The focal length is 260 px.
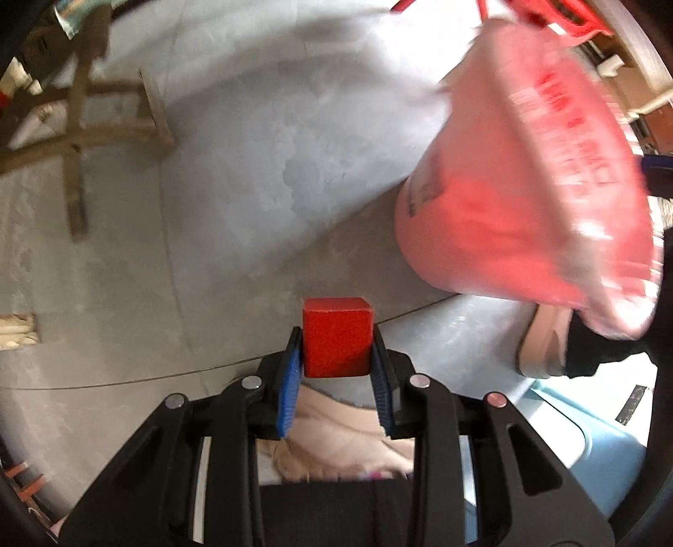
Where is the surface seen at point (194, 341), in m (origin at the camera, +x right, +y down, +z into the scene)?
(-0.196, 0.098, 0.311)

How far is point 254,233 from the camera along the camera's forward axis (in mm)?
309

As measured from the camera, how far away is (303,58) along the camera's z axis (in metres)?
0.344

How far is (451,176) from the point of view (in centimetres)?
14.8

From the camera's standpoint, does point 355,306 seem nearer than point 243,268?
Yes

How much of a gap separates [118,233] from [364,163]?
403 millimetres

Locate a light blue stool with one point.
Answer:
[602, 446]

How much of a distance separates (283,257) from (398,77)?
36.4cm

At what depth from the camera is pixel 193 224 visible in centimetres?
32.0

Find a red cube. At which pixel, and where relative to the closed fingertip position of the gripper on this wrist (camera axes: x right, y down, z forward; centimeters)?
(337, 337), offset (0.1, -0.9, -3.2)

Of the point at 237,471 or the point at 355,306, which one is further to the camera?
the point at 355,306

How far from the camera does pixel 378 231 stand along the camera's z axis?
1.054 ft

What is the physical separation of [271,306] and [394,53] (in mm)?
499

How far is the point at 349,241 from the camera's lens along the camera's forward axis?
12.51 inches

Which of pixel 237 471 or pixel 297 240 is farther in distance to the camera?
pixel 297 240

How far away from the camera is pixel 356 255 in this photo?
0.317 m

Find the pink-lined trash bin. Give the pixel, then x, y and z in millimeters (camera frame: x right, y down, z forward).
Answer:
(526, 189), at (80, -34, 84)

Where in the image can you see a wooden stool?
[76, 126]

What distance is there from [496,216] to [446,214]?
55 millimetres

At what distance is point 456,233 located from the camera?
0.166 meters

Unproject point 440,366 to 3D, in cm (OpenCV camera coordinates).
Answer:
(14.5, 13.4, 32.4)
